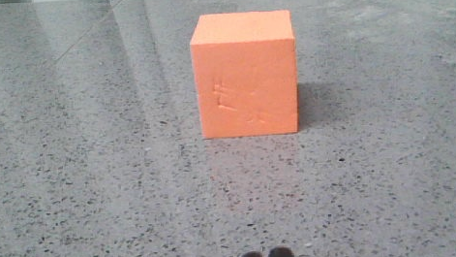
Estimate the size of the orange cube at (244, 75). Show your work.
Actual size ≈ 8.0 cm
Opposite edges: (241, 13), (247, 135)
Size in the image = sqrt((247 - 241)^2 + (135 - 13)^2) = 122 px
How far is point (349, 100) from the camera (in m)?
0.332
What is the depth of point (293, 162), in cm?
27.0
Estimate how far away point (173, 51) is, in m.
0.441
